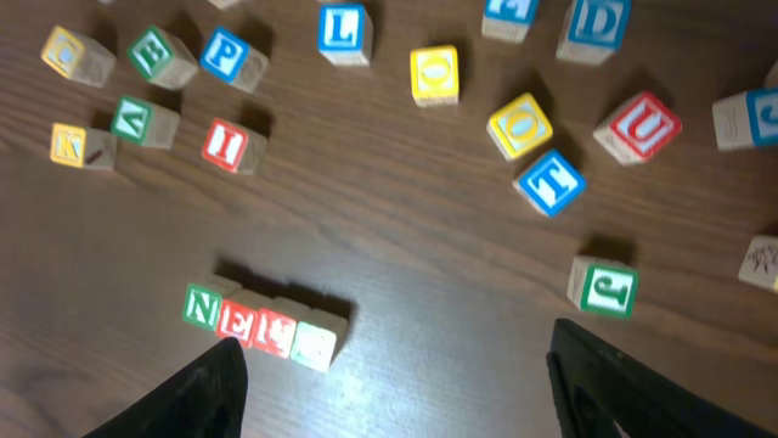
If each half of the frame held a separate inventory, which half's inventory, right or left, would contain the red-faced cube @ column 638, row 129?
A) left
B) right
B
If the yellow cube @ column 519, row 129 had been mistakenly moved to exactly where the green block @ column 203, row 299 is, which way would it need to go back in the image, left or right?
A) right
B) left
A
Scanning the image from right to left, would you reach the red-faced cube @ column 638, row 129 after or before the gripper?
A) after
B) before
B
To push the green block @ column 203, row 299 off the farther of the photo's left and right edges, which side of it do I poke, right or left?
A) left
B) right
A
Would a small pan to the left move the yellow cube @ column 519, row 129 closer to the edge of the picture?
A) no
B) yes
B
